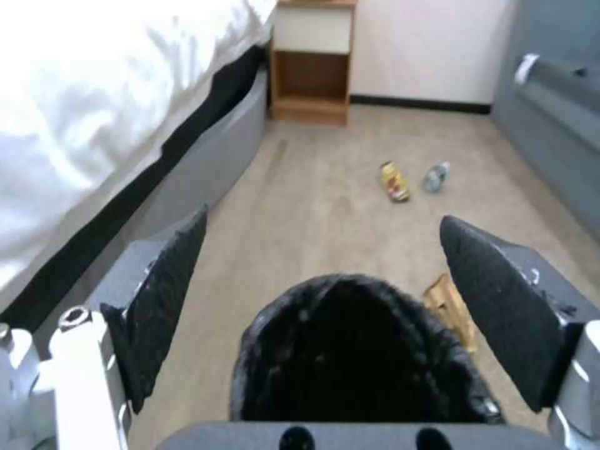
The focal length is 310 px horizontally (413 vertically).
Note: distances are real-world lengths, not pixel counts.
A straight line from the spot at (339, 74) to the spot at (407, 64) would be 16 inches long.
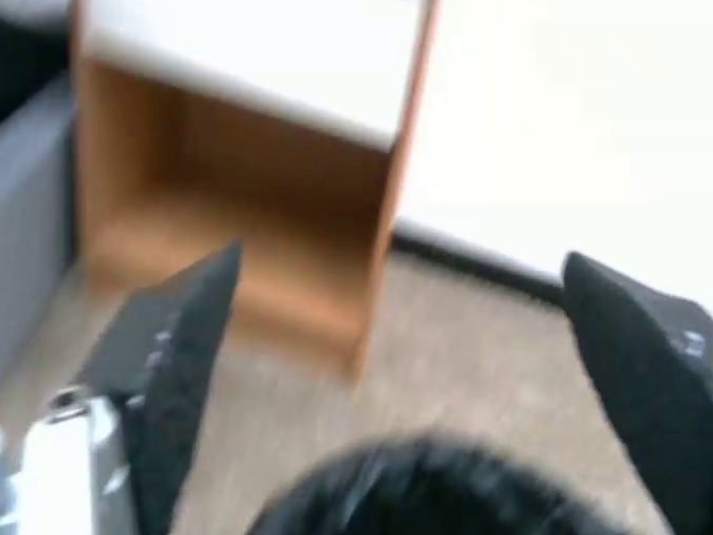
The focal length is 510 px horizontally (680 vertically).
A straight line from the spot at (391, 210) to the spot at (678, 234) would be 24 inches long.
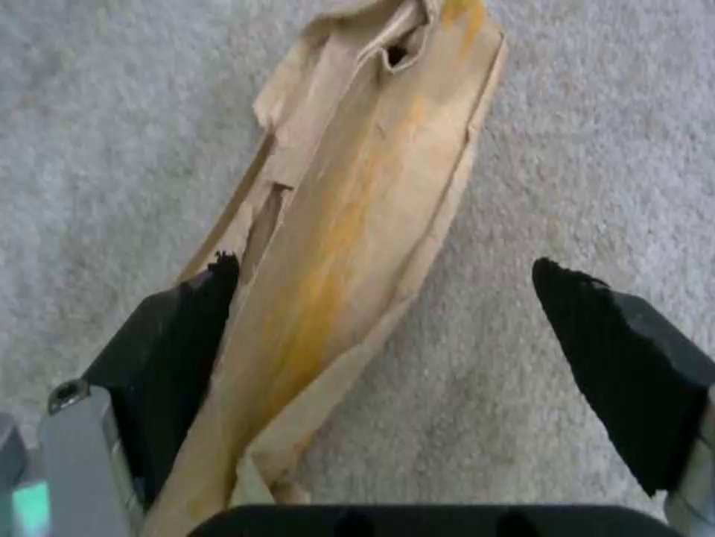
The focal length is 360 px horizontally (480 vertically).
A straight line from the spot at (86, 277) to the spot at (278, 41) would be 4 inches long.
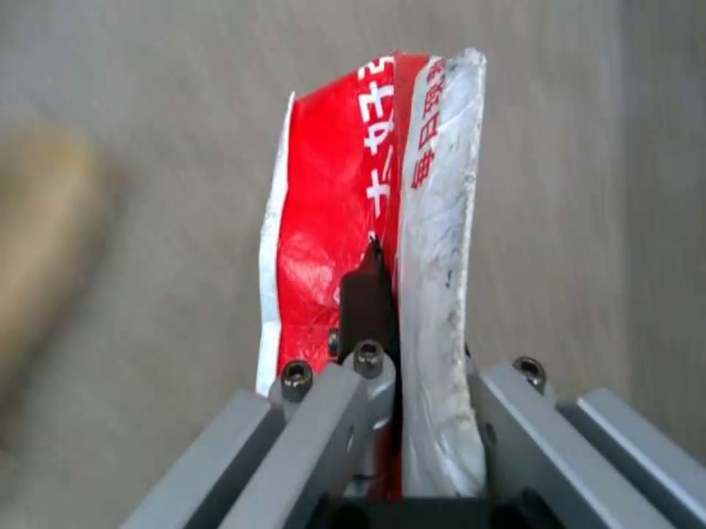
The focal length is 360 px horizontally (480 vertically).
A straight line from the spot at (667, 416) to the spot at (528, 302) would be 5 inches long.
